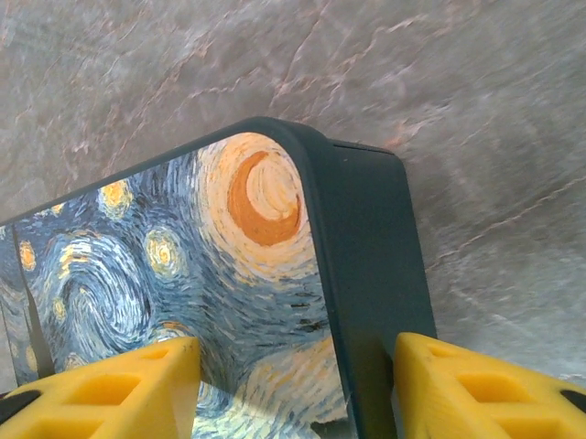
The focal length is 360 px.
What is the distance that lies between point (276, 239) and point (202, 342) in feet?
0.122

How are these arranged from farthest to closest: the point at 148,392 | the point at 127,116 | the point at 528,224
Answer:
1. the point at 127,116
2. the point at 528,224
3. the point at 148,392

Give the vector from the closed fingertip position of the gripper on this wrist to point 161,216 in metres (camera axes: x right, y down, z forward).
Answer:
(-0.036, -0.035, 0.001)

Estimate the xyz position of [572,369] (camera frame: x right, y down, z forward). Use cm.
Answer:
(8.7, 4.8, 11.2)

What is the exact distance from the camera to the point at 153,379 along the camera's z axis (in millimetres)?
68

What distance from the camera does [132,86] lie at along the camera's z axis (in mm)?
213

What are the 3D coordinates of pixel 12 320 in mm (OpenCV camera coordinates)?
(-123, 45, 154)

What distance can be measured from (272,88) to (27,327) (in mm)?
145

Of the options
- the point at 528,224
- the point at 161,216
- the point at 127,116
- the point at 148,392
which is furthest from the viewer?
the point at 127,116

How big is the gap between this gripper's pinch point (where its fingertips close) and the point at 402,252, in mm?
44

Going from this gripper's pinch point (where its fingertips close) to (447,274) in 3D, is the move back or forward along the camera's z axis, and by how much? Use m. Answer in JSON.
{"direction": "forward", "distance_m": 0.036}

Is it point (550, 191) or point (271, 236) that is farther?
point (550, 191)

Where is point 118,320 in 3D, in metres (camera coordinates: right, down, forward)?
(-0.056, 0.032, 0.111)

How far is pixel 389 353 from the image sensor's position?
0.088 m

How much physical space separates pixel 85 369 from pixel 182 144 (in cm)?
14.4

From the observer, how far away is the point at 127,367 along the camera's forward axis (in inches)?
2.85

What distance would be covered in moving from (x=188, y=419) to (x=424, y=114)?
11.9 centimetres

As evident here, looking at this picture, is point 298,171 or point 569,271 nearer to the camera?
point 298,171

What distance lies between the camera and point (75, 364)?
0.129 meters

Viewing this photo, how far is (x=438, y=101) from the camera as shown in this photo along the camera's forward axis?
0.410 ft

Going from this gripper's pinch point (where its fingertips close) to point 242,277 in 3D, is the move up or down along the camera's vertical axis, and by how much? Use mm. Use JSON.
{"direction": "up", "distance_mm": 21}

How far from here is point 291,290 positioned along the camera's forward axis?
78 mm

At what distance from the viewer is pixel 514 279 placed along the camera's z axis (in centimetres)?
11.8

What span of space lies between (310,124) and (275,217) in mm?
85

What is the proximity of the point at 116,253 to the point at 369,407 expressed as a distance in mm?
82

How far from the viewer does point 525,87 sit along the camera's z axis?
11.1 cm

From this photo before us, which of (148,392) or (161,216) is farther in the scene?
(161,216)
